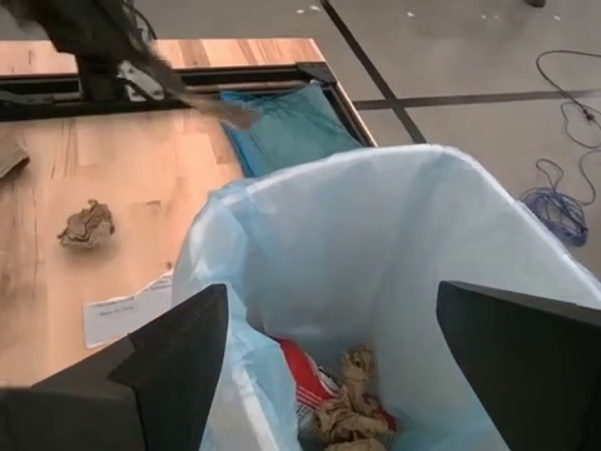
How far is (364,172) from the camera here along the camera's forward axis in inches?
8.90

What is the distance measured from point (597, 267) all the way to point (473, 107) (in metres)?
1.04

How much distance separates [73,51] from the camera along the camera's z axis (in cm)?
49.8

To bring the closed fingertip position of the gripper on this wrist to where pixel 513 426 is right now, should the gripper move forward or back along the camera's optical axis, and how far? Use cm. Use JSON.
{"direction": "back", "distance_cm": 3.6}

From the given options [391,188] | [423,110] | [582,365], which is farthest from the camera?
[423,110]

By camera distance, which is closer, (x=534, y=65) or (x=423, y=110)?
(x=423, y=110)

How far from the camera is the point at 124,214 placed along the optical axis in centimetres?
49.9

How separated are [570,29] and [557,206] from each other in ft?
6.92

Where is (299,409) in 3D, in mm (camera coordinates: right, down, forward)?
(-1, 140, 307)

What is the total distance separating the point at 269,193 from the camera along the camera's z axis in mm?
198

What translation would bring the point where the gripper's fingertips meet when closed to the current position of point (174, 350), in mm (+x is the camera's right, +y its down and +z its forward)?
(-32, 4, -35)

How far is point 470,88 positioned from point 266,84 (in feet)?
6.79

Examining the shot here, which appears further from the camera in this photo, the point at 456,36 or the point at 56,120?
the point at 456,36

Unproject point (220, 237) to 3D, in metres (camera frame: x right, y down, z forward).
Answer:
(-0.034, 0.005, 0.173)

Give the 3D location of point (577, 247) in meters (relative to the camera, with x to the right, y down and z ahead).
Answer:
(1.210, 0.096, 1.776)

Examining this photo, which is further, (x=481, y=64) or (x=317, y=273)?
(x=481, y=64)

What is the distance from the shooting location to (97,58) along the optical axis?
1.729 ft

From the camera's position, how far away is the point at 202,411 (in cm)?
8.8

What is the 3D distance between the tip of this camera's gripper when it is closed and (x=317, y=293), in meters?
0.17

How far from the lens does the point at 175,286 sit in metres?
0.17

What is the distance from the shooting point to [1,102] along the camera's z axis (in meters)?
0.52

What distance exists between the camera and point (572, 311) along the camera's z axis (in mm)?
72

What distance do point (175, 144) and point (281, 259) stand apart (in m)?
0.41

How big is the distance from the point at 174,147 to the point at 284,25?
2059mm

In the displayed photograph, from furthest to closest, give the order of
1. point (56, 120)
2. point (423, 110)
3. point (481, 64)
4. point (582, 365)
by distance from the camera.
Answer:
point (481, 64), point (423, 110), point (56, 120), point (582, 365)

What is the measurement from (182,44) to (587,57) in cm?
333.3

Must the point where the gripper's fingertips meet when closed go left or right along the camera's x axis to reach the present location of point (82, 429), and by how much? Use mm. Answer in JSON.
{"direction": "left", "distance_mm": 36}
